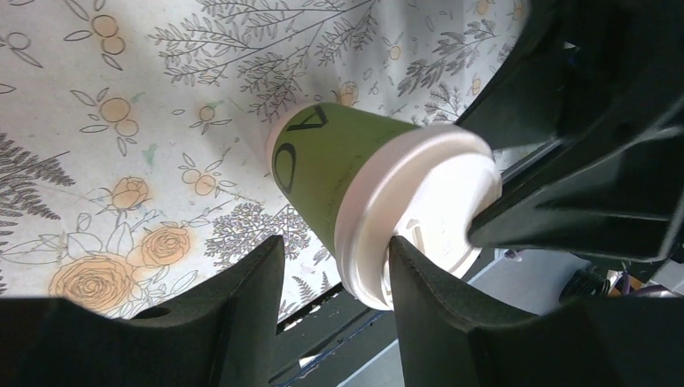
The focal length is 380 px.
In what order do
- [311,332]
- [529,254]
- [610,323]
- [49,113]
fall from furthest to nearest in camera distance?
[529,254], [311,332], [49,113], [610,323]

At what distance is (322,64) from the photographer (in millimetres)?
231

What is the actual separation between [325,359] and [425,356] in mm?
300

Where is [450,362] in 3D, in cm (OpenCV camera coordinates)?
(1.9, 2.9, 6.6)

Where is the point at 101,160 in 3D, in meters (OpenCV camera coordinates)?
(-0.117, -0.016, 0.184)

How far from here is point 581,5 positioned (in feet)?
0.617

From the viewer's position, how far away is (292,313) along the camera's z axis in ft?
1.014

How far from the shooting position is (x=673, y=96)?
124mm

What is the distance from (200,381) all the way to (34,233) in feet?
0.568

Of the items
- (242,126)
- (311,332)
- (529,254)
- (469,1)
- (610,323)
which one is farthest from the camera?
(529,254)

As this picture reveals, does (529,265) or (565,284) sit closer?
(529,265)

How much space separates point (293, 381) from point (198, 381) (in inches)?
12.34

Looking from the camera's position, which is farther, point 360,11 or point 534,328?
point 360,11

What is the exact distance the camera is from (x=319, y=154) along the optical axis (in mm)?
182

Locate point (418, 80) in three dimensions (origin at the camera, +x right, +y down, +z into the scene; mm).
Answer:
(57, -84, 281)

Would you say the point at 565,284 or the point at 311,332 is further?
the point at 565,284

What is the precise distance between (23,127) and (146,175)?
0.178 ft

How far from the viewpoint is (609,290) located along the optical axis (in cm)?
68.5

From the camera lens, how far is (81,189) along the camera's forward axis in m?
0.185

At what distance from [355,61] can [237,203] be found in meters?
0.117

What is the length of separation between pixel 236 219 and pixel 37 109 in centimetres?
11.5

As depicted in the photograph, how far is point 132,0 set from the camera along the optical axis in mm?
165

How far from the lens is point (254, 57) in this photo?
206 mm
